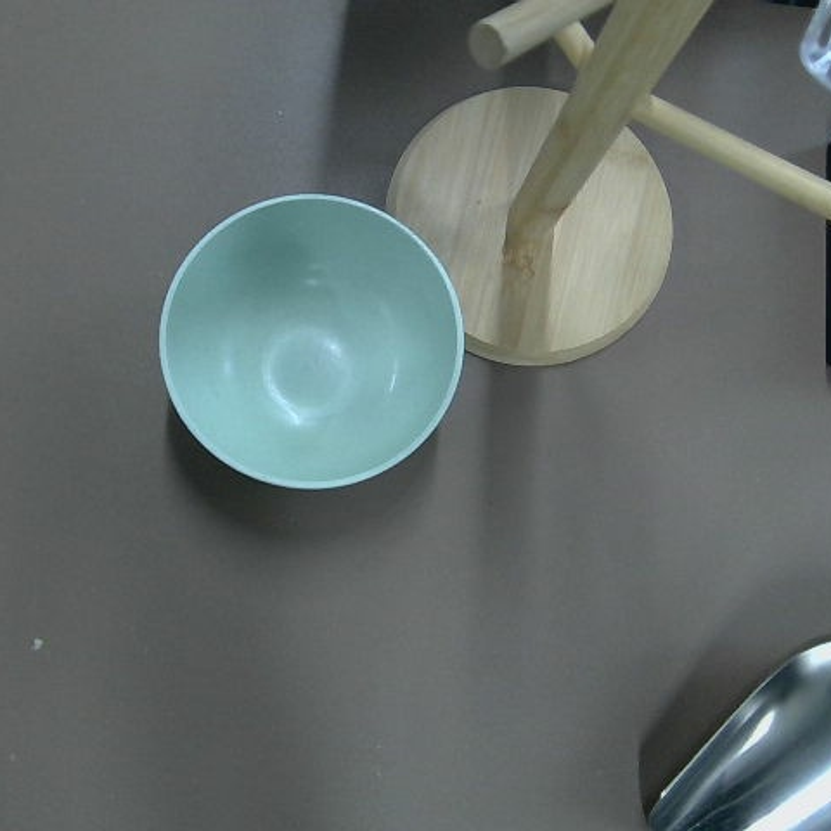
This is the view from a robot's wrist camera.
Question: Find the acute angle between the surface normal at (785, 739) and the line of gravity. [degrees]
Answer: 2 deg

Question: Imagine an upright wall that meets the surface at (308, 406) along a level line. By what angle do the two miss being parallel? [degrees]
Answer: 88 deg

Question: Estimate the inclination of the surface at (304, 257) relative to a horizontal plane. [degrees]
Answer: 53 deg

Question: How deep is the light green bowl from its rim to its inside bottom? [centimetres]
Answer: 4.6 centimetres

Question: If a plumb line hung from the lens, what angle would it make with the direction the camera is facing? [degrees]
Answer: 11 deg

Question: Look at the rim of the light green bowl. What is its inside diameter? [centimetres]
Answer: 12.5 centimetres

